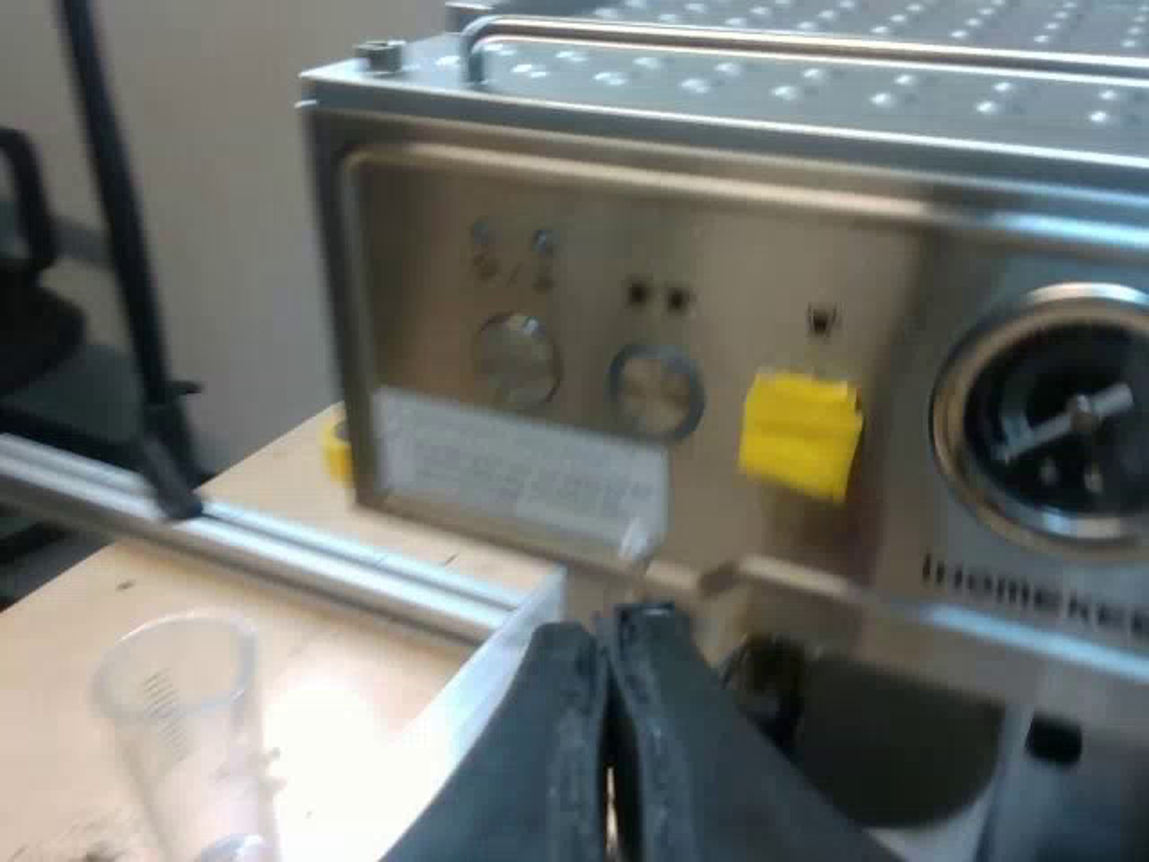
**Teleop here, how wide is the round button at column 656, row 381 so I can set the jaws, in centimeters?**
1.9 cm

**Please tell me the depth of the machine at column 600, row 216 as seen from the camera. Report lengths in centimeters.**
19.9 cm

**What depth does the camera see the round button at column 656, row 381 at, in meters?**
0.209 m

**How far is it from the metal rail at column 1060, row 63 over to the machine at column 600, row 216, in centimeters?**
10.6 cm

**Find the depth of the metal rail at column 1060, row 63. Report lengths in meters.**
0.229 m

